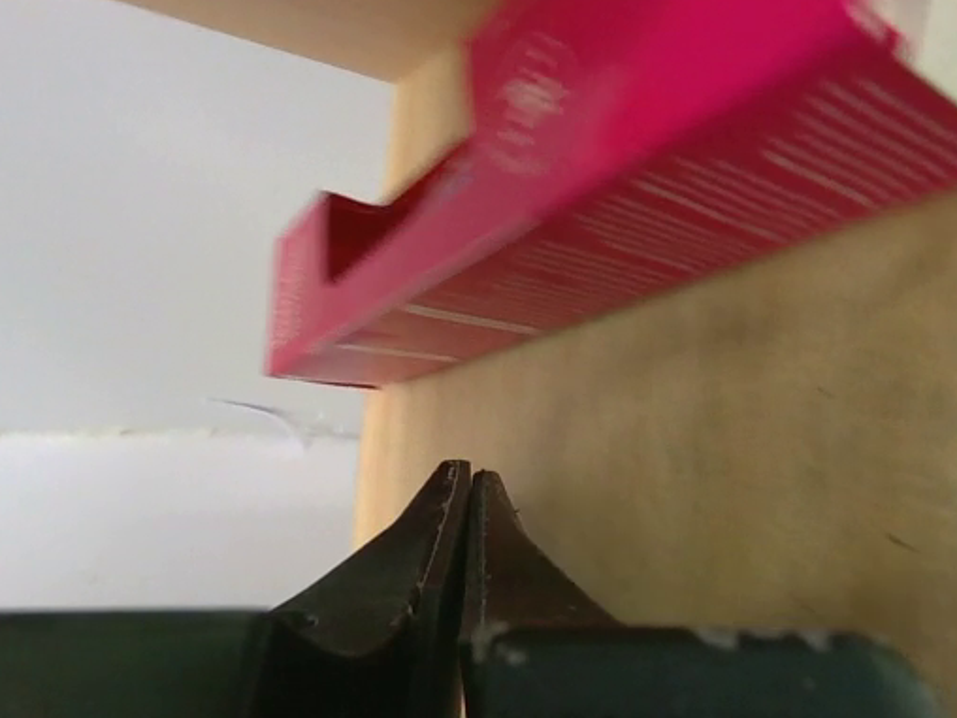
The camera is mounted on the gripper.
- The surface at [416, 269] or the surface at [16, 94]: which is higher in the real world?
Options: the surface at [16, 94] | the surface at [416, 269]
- the surface at [16, 94]
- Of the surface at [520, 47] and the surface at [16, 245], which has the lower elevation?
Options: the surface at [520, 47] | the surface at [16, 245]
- the surface at [520, 47]
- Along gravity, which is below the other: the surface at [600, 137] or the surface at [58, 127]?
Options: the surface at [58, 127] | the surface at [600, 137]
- the surface at [600, 137]
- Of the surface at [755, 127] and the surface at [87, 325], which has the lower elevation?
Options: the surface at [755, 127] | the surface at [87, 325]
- the surface at [755, 127]
